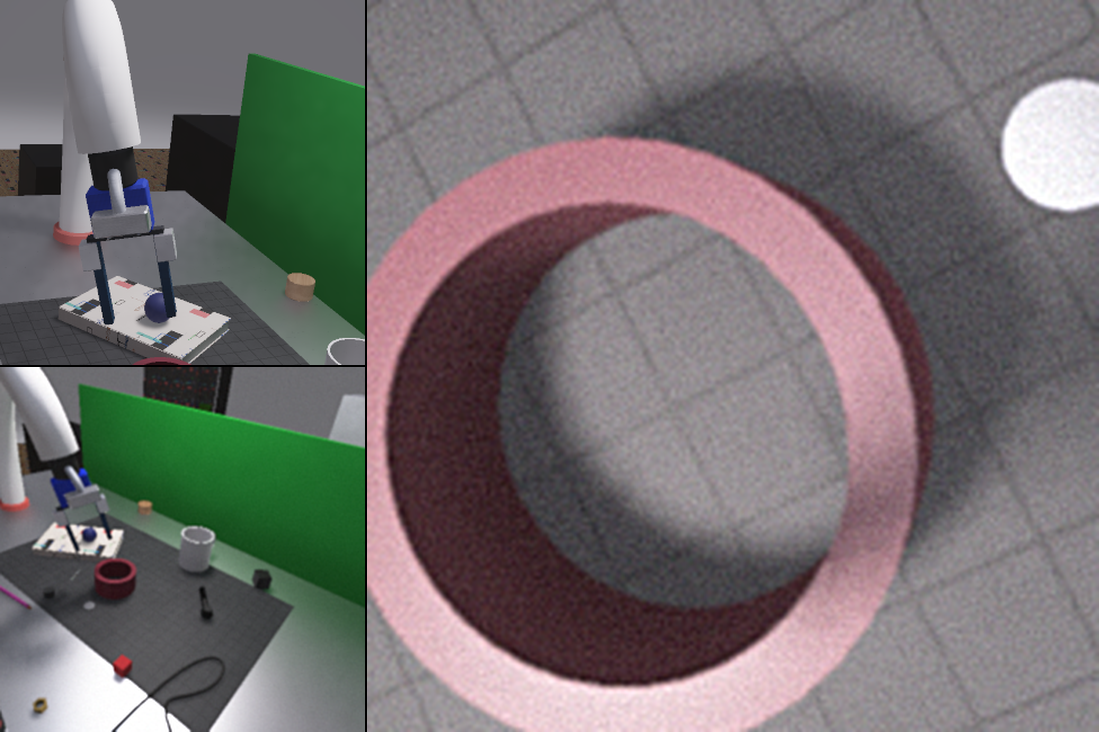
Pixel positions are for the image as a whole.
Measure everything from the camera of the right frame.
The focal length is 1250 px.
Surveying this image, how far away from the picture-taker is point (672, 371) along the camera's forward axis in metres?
0.24

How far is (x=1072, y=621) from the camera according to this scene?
230 mm

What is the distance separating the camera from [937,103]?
0.745ft

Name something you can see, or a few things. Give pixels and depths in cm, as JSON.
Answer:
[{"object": "coin", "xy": [1072, 143], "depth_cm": 22.1}]

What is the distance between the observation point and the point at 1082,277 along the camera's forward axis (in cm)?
22.4

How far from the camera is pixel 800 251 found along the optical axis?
0.611 ft
